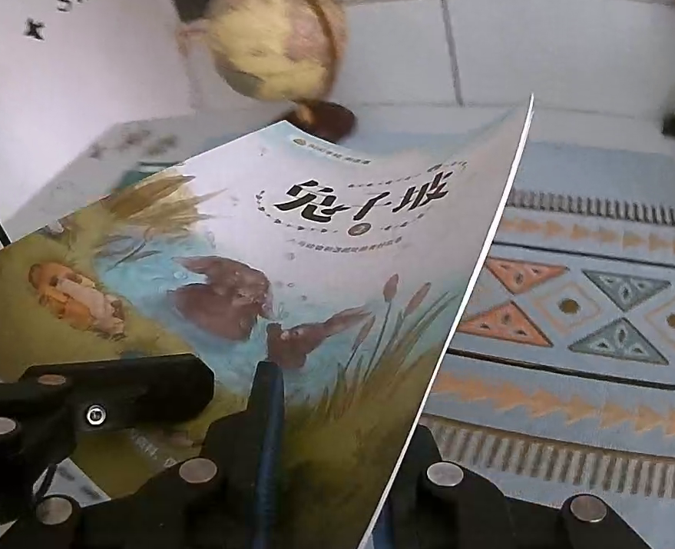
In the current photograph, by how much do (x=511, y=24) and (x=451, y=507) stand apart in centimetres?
61.7

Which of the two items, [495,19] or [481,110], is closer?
[495,19]

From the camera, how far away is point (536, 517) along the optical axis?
0.229 feet

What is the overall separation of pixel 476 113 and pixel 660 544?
569 mm

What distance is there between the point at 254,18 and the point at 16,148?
148.1 cm

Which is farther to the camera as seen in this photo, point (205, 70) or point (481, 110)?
point (205, 70)

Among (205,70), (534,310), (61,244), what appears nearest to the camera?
(61,244)

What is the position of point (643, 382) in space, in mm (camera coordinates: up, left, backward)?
(-81, -226, -291)

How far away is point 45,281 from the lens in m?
0.14

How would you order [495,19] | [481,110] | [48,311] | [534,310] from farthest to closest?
[481,110] > [495,19] > [534,310] > [48,311]

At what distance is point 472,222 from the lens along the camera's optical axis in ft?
0.47

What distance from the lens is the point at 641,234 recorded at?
1.267ft

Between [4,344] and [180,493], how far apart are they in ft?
0.28

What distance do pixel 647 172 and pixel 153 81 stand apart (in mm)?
2099

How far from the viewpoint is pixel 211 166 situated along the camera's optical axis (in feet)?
0.69

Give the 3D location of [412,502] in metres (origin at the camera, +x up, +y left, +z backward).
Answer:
(-0.041, -0.014, -0.077)

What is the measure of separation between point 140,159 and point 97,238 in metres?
0.72

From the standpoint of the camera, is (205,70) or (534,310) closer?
(534,310)

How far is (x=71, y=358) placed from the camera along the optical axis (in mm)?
123

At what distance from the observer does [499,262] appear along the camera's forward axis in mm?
412

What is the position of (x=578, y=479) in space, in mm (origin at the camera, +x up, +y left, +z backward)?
(-134, -159, -260)

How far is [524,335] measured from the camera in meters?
0.35

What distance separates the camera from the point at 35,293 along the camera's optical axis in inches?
5.20
